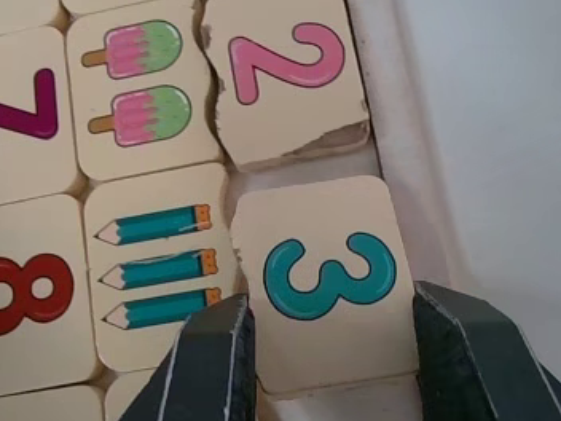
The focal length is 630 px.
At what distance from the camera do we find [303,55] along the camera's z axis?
0.122 meters

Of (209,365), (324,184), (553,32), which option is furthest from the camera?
(553,32)

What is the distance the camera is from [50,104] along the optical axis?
0.124m

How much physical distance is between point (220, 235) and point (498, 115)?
0.058 metres

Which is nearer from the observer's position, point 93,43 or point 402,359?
point 402,359

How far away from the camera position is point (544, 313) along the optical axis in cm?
11.2

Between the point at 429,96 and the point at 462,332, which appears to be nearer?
the point at 462,332

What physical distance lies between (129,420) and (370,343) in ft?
0.134

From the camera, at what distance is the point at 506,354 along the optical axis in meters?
0.073

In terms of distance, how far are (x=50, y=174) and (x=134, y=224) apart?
0.020m

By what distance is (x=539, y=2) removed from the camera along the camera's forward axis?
0.128 meters

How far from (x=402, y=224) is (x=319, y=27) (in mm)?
41

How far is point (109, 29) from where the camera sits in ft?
0.419

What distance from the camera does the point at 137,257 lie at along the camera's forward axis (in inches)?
4.50

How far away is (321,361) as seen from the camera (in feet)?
0.307

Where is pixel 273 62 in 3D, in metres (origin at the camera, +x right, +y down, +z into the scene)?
(-0.002, -0.028, 0.122)

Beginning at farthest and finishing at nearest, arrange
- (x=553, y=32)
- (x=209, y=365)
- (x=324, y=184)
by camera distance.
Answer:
(x=553, y=32), (x=324, y=184), (x=209, y=365)

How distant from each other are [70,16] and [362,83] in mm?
61

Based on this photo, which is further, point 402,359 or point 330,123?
point 330,123

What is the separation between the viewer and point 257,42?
0.405ft

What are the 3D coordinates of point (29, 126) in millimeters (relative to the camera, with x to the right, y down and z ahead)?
(-50, -16, 123)

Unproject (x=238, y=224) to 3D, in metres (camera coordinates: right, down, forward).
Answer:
(-0.007, 0.002, 0.103)

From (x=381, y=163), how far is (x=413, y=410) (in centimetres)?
4.5
